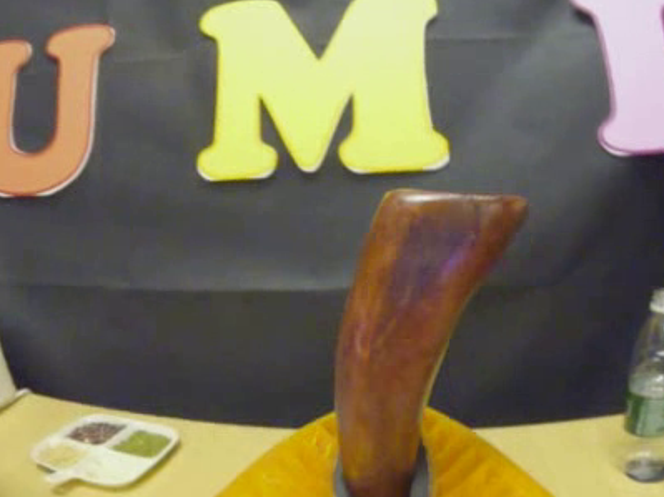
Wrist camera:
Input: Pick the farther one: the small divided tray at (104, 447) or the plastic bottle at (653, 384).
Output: small divided tray
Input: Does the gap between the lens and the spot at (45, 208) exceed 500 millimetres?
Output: Yes.
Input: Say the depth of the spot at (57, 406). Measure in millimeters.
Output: 688
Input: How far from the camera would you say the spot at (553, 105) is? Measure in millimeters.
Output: 649
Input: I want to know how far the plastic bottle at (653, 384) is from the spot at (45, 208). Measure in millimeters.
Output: 834
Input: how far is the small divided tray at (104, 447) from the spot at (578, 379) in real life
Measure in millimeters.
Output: 642
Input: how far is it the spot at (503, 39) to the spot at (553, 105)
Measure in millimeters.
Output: 129
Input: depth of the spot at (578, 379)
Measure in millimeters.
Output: 694
